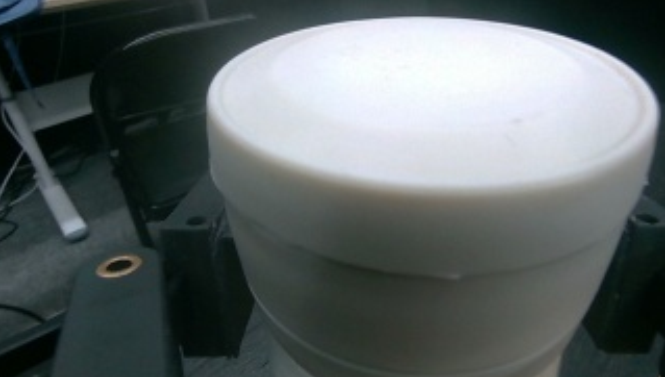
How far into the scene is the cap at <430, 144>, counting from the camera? 5 cm
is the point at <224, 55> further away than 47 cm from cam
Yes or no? yes
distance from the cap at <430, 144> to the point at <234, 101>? 3 cm
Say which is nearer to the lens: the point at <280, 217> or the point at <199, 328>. the point at <280, 217>
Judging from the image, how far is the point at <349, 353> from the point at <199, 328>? 3 cm
